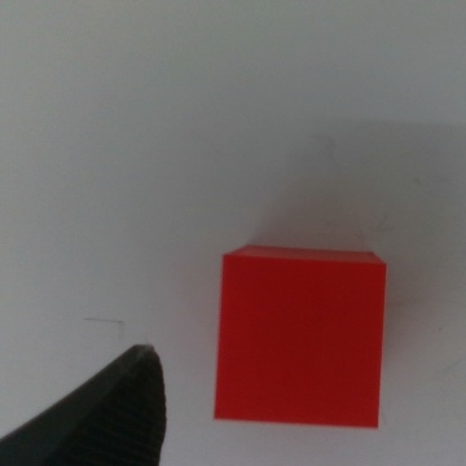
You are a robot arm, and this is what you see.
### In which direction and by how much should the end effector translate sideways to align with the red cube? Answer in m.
Left 0.009 m.

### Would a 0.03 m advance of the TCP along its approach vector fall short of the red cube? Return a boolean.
True

